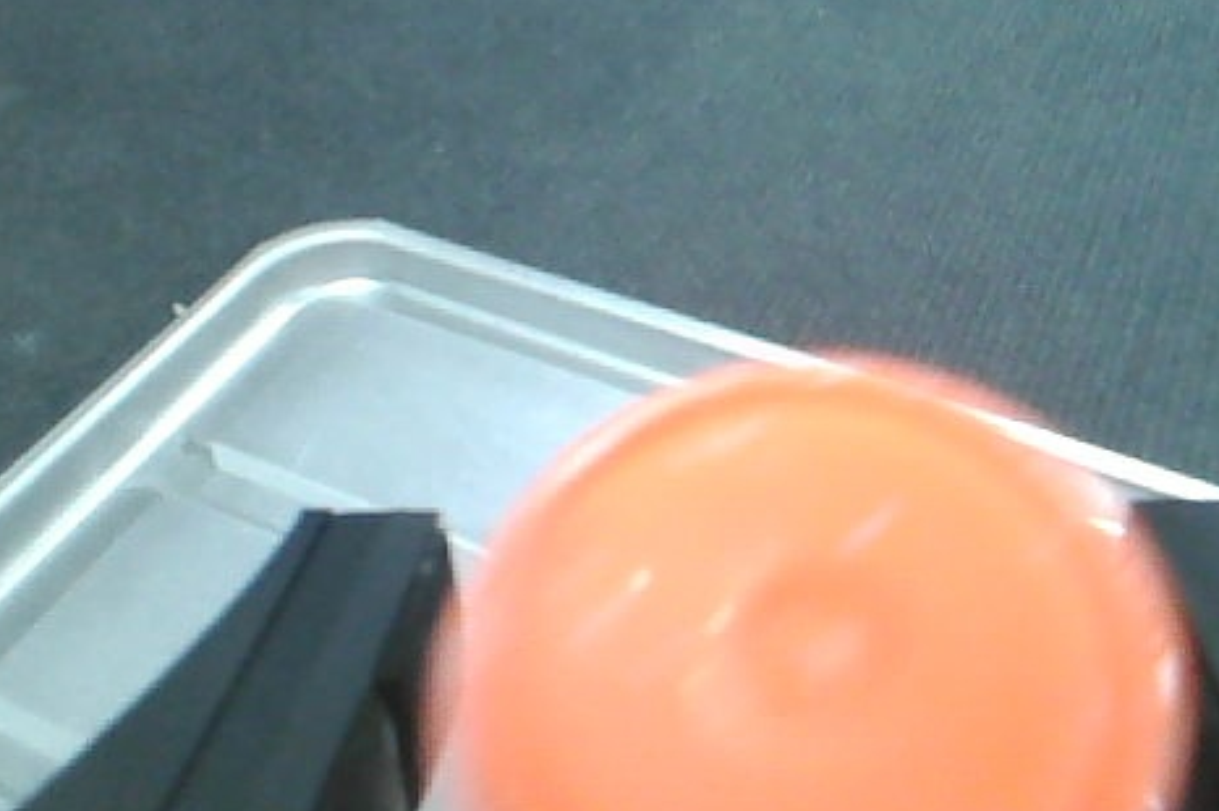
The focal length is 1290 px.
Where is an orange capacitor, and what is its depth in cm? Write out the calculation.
Location: (809, 642)
Endpoints: (464, 633), (1181, 633)
Size in the image = 1181 - 464 = 717 px
Physical size ≈ 4.8 cm
Distance = focal length · physical size / size in the image = 1290 · 4.8 / 717 = 8.6 cm
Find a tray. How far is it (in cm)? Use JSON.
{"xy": [375, 367], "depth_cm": 20.3}
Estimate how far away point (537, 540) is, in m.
0.091
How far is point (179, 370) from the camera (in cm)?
19.8
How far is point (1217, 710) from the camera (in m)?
0.082
